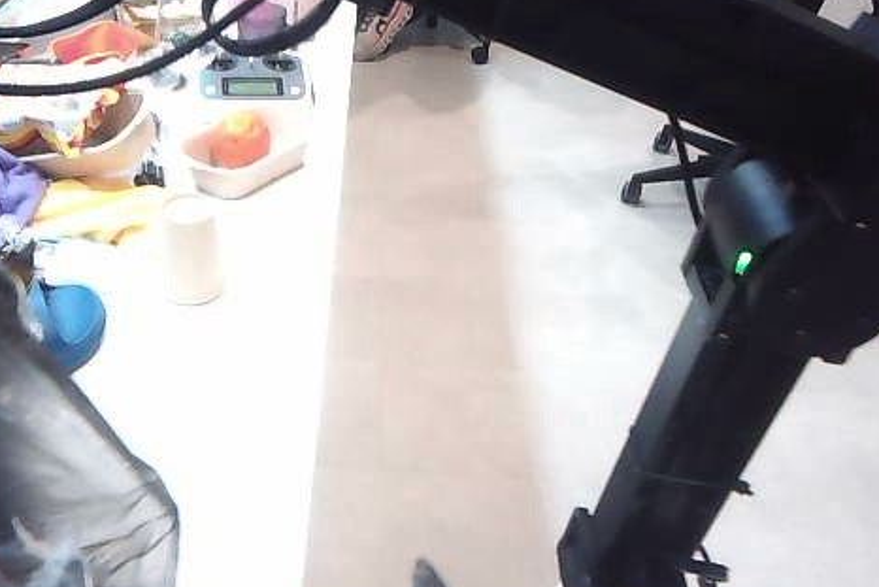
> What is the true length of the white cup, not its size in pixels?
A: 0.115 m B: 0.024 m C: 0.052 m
A
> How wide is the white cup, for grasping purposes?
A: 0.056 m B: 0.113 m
A
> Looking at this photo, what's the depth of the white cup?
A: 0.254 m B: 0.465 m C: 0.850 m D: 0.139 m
C
